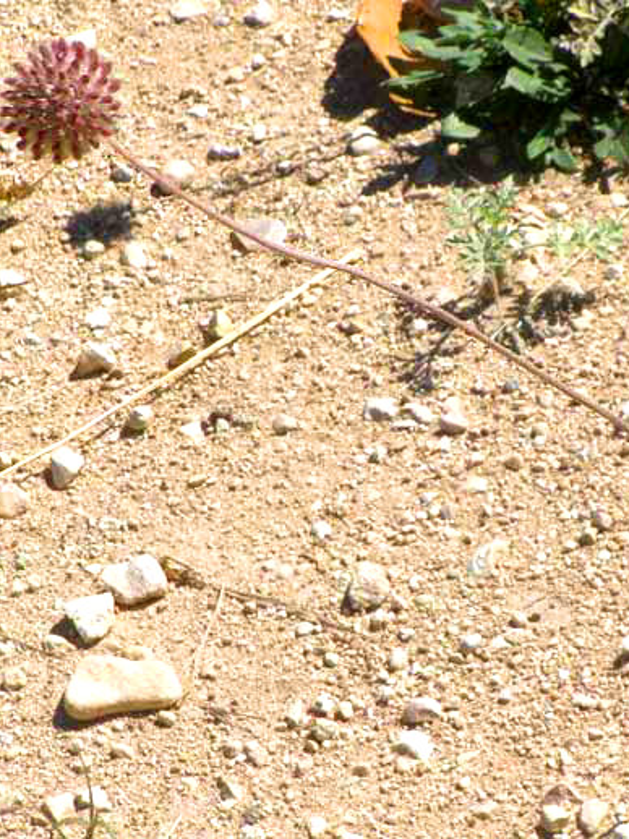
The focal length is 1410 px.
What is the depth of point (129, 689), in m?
2.877
